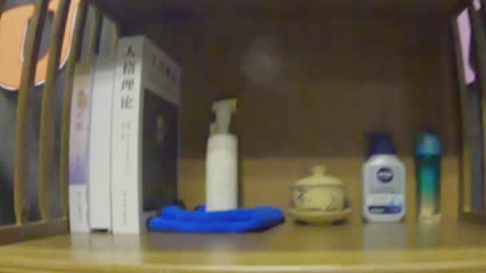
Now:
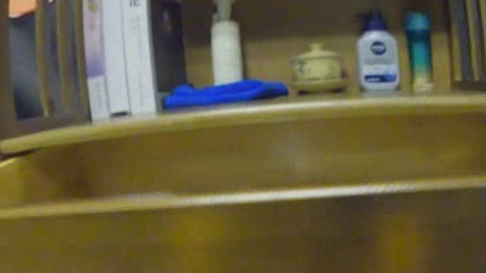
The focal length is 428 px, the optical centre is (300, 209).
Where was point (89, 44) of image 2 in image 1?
[74, 145]
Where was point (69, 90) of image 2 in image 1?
[49, 193]
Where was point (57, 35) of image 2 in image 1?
[42, 126]
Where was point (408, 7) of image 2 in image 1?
[420, 127]
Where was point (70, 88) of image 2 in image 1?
[51, 190]
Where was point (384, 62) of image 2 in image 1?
[390, 192]
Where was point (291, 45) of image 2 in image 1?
[292, 165]
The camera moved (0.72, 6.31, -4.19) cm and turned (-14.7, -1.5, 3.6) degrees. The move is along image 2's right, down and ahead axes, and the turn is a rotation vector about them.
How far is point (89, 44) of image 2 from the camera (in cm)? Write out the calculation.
Match in image 1: (74, 145)
Lens distortion: too large to triangulate
Estimated depth ~ 47.7 cm
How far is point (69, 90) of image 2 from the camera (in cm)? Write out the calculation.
Match in image 1: (49, 193)
Lens distortion: too large to triangulate
Estimated depth ~ 47.1 cm
